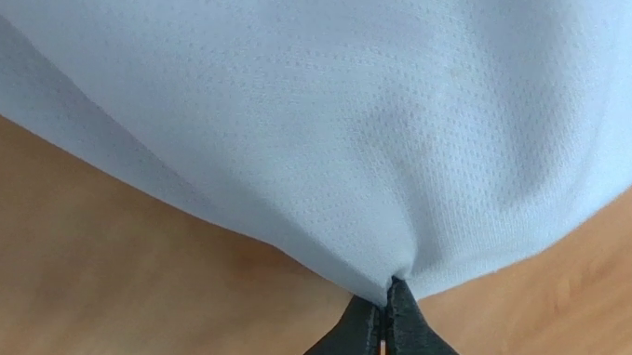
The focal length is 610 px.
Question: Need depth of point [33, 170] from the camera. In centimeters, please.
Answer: 10.9 cm.

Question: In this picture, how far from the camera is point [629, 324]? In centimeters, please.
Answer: 21.0 cm.

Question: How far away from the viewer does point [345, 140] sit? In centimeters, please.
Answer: 11.3 cm.

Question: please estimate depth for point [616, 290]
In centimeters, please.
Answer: 19.3 cm.

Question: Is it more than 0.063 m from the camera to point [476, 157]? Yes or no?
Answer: Yes.

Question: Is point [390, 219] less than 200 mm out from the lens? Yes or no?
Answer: Yes.

